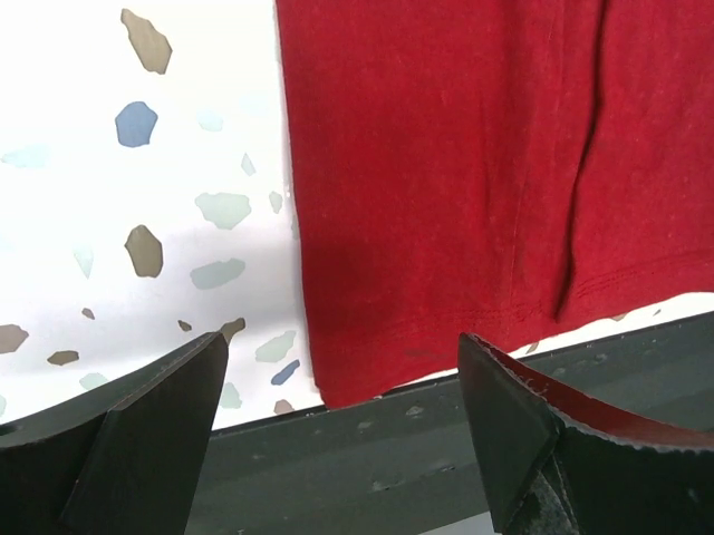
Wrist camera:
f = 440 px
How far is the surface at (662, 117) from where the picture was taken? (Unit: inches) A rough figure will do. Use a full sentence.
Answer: The surface at (662, 117) is at a depth of 8 inches.
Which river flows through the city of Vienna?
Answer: The Danube flows through Vienna.
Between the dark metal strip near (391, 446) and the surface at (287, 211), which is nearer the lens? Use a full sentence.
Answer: Of the surface at (287, 211) and the dark metal strip near (391, 446), the lower depth value goes to the surface at (287, 211).
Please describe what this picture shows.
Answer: The picture shows a red piece of fabric lying on a white surface with a pattern of coloured flecks, with two dark gripper fingers at the bottom of the view.
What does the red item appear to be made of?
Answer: Woven or knitted fabric.
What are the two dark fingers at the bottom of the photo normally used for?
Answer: Gripping and holding objects.
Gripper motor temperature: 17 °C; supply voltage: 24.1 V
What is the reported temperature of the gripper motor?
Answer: The gripper motor temperature is 17 °C.
